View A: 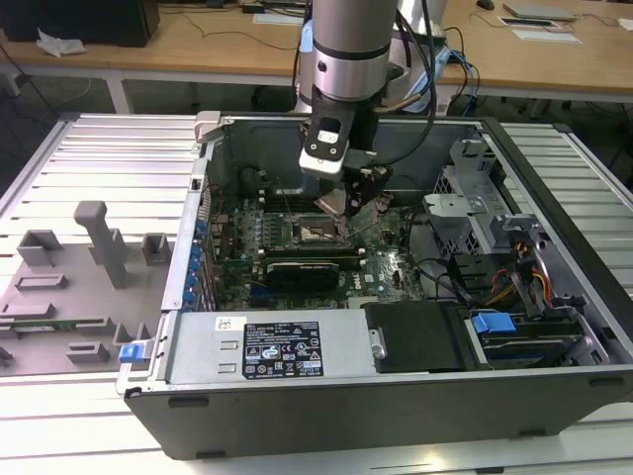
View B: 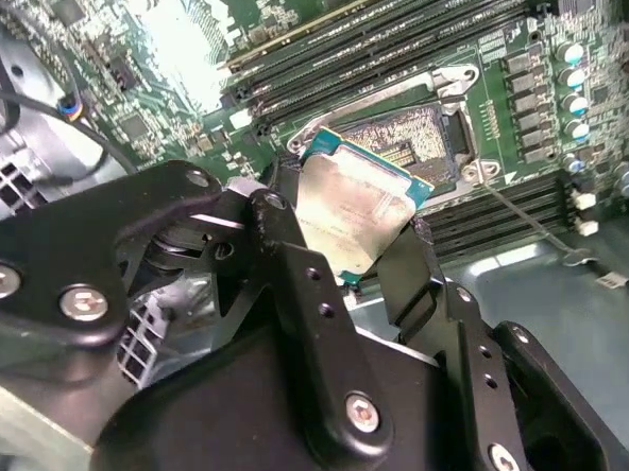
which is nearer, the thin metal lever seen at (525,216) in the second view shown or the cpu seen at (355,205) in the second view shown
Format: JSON {"result": "cpu"}
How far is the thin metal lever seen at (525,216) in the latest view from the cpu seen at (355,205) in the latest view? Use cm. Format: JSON {"result_cm": 15.2}
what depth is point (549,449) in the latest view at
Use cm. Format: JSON {"result_cm": 9.0}
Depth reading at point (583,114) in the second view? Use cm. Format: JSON {"result_cm": 21.2}
